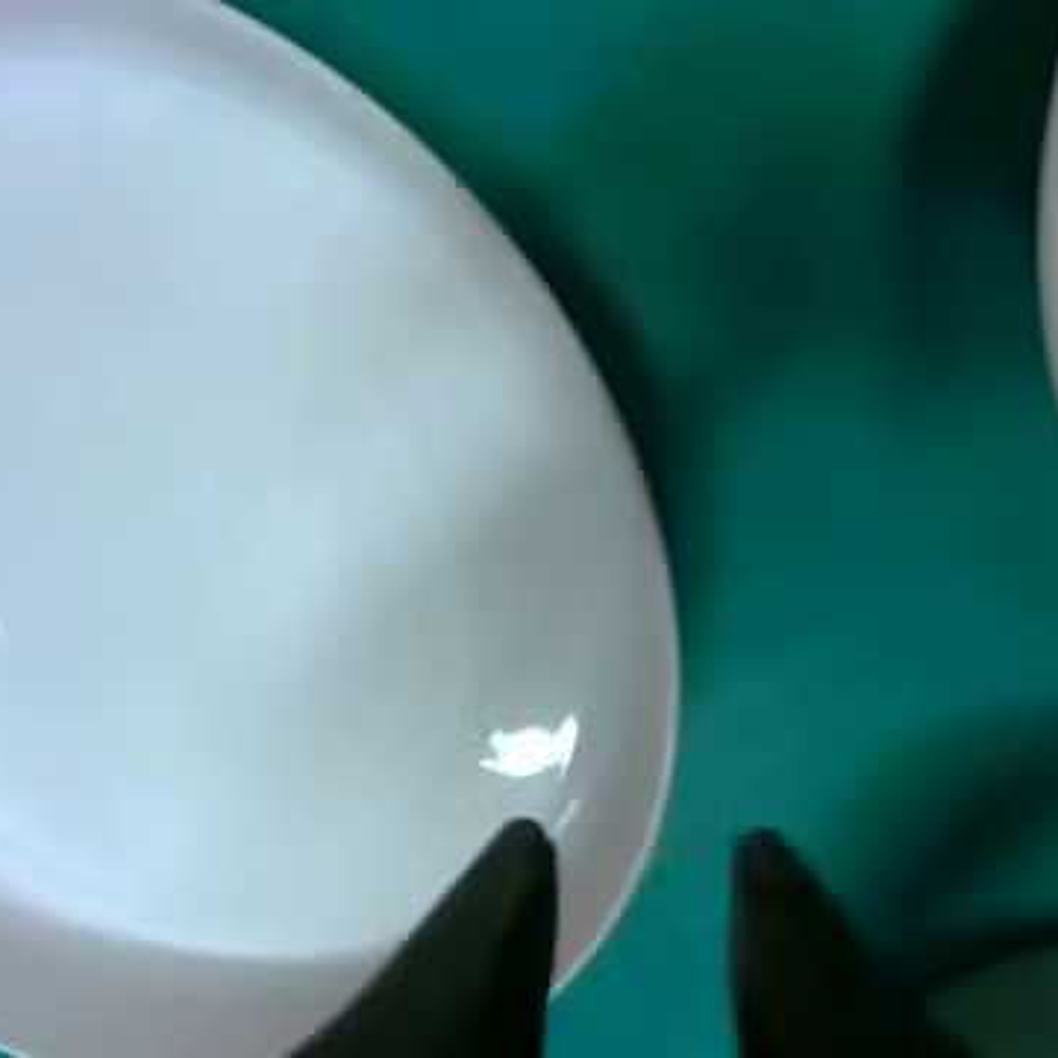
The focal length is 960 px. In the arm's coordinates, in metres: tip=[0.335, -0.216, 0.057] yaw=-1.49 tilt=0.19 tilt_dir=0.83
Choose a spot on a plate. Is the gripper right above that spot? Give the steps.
Plate: pixel (148, 501)
Where the gripper would land: (687, 641)
Error right in the image ≈ -0.090 m
Error up in the image ≈ 0.017 m
Image right, in the arm's axes = (cos(yaw), sin(yaw)) = (cos(-1.49), sin(-1.49)) = (0.081, -0.997)
Image up, in the arm's axes = (-sin(yaw), cos(yaw)) = (0.997, 0.081)
Move = error right × image right + error up × image up = -0.090 × (0.081, -0.997) + 0.017 × (0.997, 0.081) = (0.010, 0.091) m
Target = tip + move = (0.335, -0.216) + (0.010, 0.091) = (0.345, -0.125) m
Length of the move = √(0.010² + 0.091²) = 0.092 m
Lined up (within 0.02 m)? 0.092 ≥ 0.02, so no
